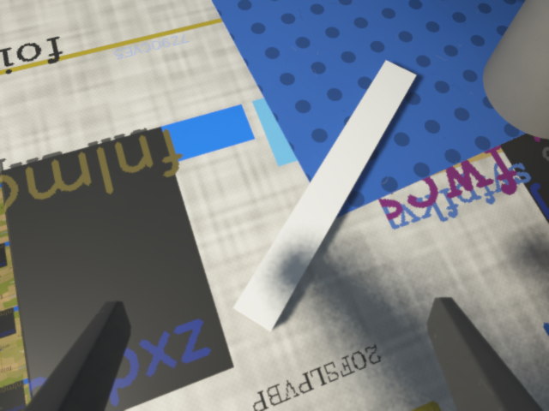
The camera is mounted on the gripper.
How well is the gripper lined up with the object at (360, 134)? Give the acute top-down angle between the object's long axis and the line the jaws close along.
59 deg

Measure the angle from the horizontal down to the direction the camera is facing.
70 deg

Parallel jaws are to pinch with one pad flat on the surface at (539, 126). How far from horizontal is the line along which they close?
8 deg

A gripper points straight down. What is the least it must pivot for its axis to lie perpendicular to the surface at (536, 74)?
84 deg

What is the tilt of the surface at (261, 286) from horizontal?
0 deg

